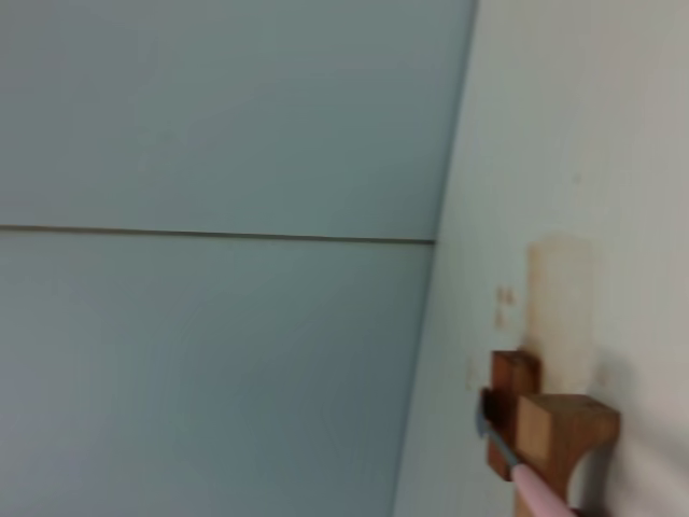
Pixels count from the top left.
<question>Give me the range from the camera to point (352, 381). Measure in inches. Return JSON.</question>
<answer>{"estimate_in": 23.5}</answer>
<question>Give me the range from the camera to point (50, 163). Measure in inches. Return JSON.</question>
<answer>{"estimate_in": 20.0}</answer>
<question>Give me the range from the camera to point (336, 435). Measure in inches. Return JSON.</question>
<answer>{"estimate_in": 24.1}</answer>
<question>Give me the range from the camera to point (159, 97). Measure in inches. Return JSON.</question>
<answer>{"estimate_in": 19.7}</answer>
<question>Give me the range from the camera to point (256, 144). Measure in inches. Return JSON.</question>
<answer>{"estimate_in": 20.3}</answer>
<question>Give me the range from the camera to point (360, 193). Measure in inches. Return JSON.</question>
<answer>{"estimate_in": 21.0}</answer>
